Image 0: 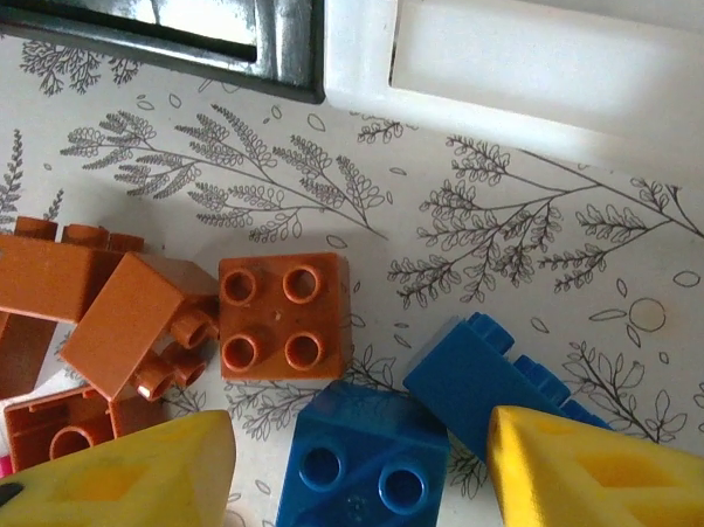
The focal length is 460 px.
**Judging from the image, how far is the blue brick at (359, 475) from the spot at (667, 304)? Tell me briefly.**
Roughly 0.093 metres.

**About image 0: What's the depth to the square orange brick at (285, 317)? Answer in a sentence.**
The depth is 0.114 metres.

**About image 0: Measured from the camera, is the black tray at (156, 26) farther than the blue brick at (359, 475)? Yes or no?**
yes

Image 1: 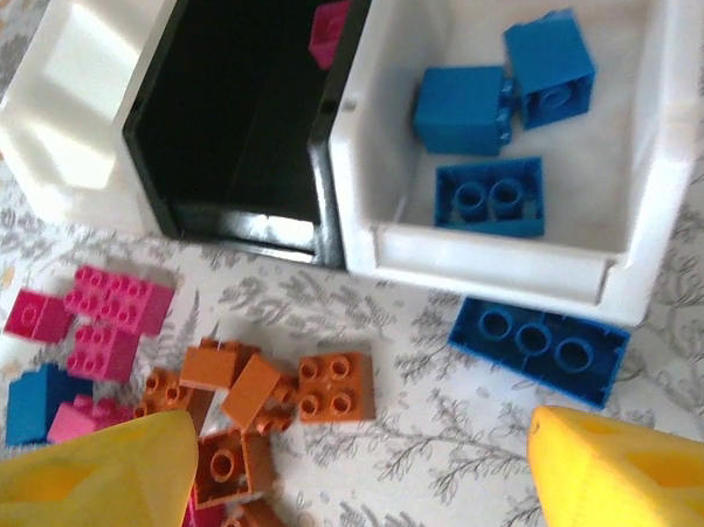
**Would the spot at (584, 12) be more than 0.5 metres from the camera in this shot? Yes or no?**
no

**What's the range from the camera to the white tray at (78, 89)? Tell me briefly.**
Somewhere near 0.323 metres.

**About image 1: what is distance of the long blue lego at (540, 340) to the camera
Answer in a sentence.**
I'd estimate 0.186 metres.

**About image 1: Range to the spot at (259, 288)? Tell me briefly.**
0.268 metres from the camera.

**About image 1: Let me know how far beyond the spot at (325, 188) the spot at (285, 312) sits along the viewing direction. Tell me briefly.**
By about 0.062 metres.

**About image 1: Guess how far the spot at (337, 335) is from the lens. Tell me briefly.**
Depth: 0.241 metres.

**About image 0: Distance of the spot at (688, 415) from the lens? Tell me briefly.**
Looks like 0.116 metres.

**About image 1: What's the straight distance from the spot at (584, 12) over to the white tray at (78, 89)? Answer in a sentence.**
I'd say 0.329 metres.

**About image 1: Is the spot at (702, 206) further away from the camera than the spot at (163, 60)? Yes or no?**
no

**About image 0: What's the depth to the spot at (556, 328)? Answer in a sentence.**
I'd say 0.123 metres.

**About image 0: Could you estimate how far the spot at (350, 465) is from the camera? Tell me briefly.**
Estimated at 0.088 metres.

